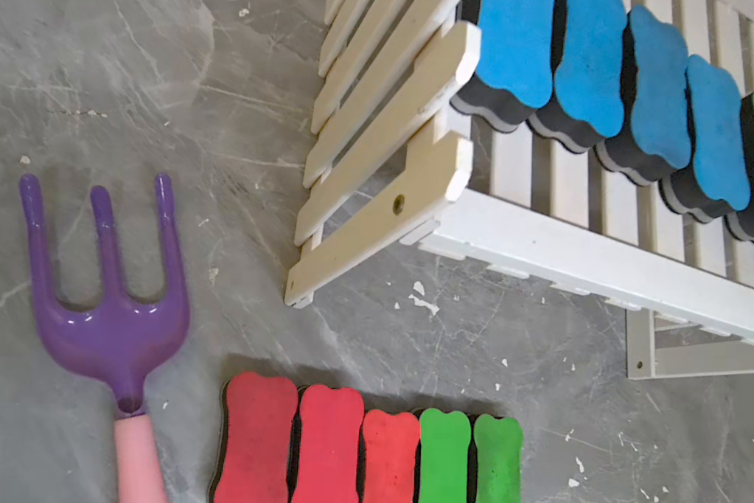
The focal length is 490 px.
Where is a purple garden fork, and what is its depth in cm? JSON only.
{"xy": [108, 342], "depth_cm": 24.8}
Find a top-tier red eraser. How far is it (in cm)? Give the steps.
Position in the image: (260, 401)
Opposite edges: (223, 446), (289, 453)
Size in the image = √((289 − 223)² + (453 − 446)²) = 66 px
True size ≈ 3.5 cm
Depth = focal length × true size / size in the image = 490 × 3.5 / 66 = 26.0 cm
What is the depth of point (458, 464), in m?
0.302
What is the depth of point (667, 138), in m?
0.216
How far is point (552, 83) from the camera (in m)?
0.196
